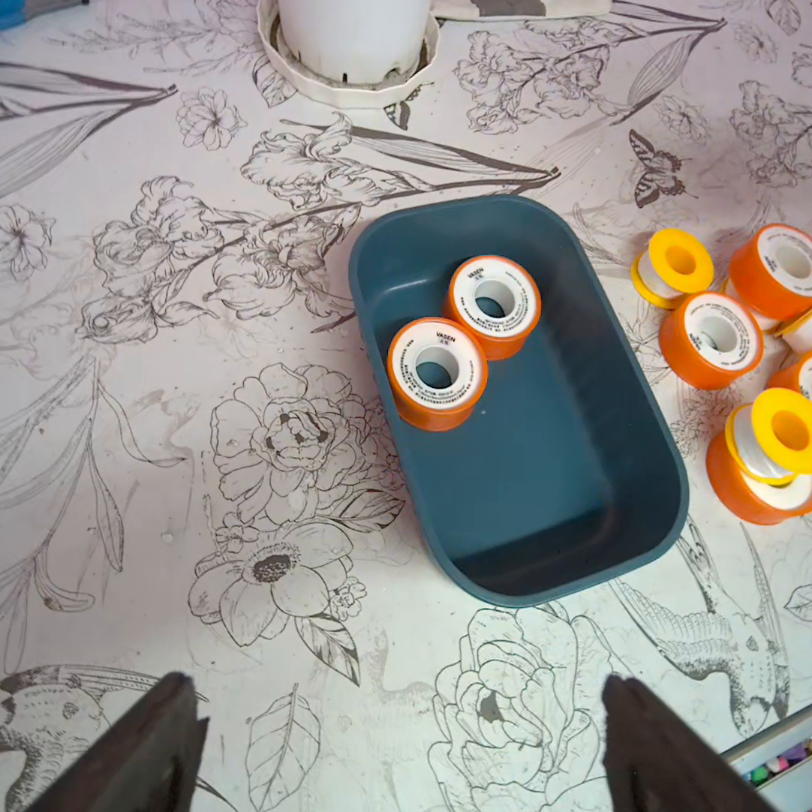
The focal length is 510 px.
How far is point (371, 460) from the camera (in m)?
0.345
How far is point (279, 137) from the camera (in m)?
0.433
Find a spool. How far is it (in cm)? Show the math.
Location: (436, 356)
Edges: (437, 317), (437, 431)
Apparent size = 431 - 317 = 114 px
Physical size ≈ 7.6 cm
Depth = focal length · physical size / apparent size = 510 · 7.6 / 114 = 34.0 cm
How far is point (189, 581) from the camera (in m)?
0.305
